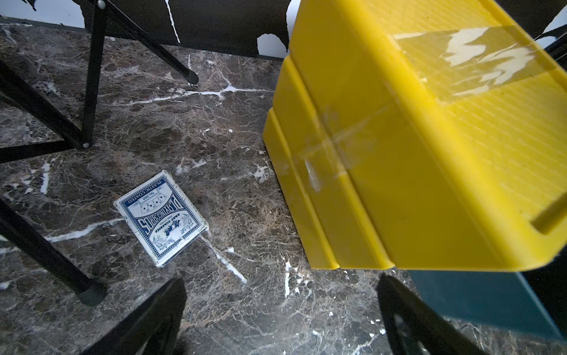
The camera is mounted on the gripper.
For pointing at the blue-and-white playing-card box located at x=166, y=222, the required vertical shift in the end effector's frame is down.
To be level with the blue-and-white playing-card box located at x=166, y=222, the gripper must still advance 4.9 in.
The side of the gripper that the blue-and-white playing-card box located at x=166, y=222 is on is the left.
